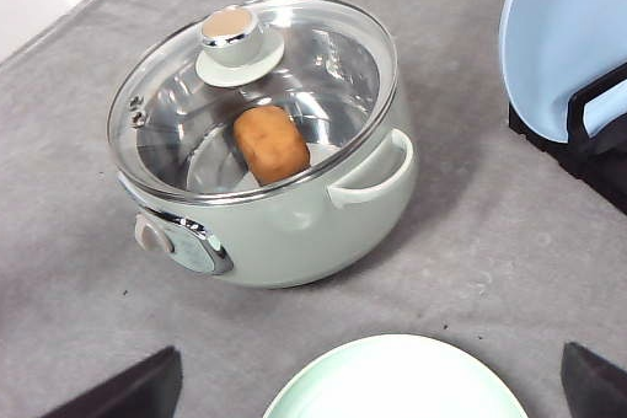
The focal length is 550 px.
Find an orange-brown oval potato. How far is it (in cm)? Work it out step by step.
Pixel: (272, 140)
Edges: (244, 155), (297, 129)
Apparent span = sqrt((297 - 244)^2 + (155 - 129)^2) = 59 px
True span: about 5.1 cm
Depth = focal length * true span / apparent span = 550 * 5.1 / 59 = 47.5 cm
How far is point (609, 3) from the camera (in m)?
0.489
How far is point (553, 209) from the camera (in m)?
0.496
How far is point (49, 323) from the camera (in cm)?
51.9
